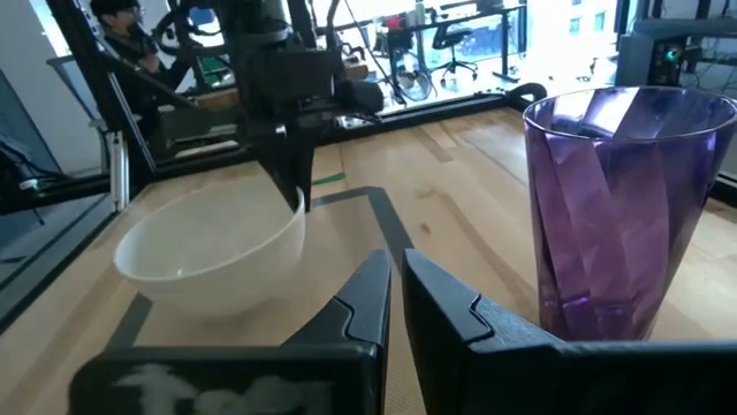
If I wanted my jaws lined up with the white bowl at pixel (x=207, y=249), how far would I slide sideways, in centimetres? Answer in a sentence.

I need to move sideways to line up with the white bowl at pixel (x=207, y=249), and the move is 16 cm left.

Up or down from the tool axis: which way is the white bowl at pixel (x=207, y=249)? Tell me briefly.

Shift down.

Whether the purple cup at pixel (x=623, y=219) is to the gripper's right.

yes

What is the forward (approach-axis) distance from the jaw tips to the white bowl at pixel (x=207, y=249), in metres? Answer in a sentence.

Depth-wise, along the approach, the white bowl at pixel (x=207, y=249) lies in front of the fingers by 0.22 m.

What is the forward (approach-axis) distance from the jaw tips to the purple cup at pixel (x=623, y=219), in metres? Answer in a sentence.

The purple cup at pixel (x=623, y=219) lies ahead of the gripper tips, along the gripper axis, by 0.06 m.

